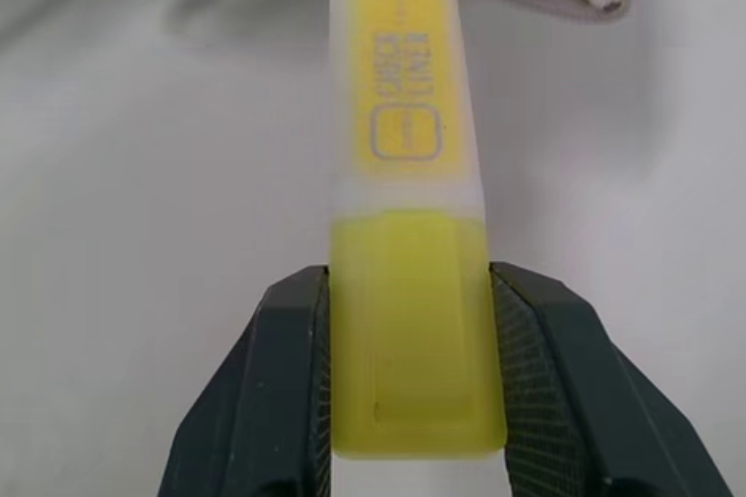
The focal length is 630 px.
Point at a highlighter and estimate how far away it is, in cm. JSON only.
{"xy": [406, 162], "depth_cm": 9.9}
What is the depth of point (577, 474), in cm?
6.1
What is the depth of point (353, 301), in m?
0.089
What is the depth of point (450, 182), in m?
0.097
